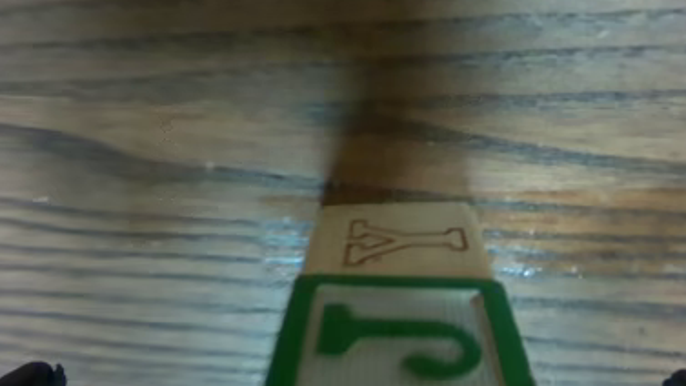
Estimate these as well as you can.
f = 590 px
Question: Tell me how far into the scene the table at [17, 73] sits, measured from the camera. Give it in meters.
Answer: 0.110 meters or so.

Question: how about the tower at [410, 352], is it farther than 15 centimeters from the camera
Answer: no

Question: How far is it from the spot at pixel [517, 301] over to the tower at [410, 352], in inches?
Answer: About 2.3 inches apart.

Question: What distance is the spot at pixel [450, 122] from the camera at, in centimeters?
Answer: The depth is 10.6 centimeters.

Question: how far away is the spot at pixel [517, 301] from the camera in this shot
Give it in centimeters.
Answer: It's 11.9 centimeters away.

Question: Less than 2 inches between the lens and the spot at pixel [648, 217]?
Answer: no

